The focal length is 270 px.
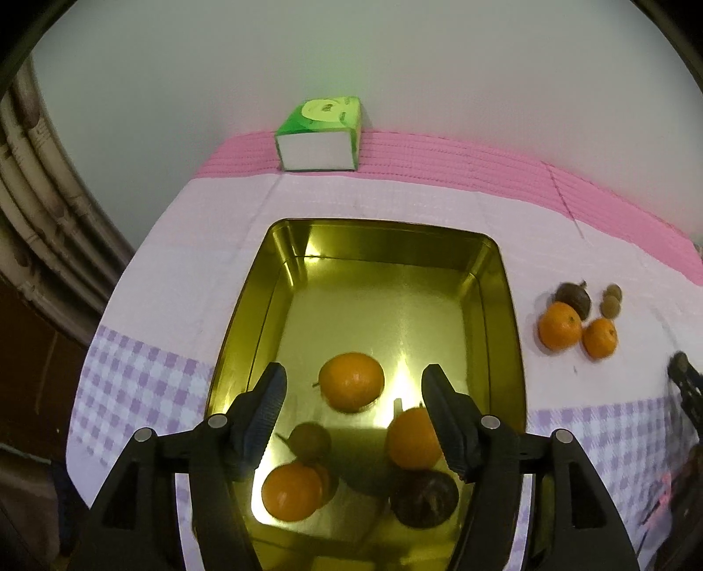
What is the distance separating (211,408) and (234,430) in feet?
0.24

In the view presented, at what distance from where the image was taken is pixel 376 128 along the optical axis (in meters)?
0.37

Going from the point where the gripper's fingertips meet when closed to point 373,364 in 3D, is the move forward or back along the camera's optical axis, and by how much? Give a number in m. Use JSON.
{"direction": "forward", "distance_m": 0.026}

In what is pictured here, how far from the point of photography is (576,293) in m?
0.17

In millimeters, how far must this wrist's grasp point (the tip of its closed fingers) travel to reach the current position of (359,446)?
64

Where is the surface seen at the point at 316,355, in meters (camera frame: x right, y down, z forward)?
(-0.025, 0.040, 0.187)

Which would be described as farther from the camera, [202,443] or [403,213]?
[403,213]

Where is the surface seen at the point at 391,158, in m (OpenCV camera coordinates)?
(0.051, -0.184, 0.321)

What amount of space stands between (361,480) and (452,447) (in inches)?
3.94

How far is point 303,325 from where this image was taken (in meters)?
0.20

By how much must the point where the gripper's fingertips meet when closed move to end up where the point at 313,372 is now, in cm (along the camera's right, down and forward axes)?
(-2.6, 1.6, 5.1)

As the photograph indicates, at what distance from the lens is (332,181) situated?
297 mm

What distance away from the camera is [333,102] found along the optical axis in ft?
0.98

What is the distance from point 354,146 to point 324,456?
307 millimetres

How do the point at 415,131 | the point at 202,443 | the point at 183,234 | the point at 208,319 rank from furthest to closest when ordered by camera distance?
the point at 415,131 → the point at 183,234 → the point at 208,319 → the point at 202,443

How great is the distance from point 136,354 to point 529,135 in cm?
58.3

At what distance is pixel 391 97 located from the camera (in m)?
0.32

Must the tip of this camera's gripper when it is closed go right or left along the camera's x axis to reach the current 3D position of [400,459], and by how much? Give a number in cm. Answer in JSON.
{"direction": "right", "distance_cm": 2.7}

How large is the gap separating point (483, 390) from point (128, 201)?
2.983 feet

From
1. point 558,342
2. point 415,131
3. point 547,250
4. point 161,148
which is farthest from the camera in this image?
point 161,148

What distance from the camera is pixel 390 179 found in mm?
296

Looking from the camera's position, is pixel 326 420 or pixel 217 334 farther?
pixel 217 334

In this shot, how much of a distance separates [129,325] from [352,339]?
0.23m

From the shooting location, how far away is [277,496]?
11.4 centimetres

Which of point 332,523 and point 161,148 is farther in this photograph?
point 161,148

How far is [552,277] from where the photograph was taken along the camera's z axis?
0.22 m

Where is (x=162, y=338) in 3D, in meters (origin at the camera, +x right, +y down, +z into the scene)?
(-0.169, 0.035, 0.198)
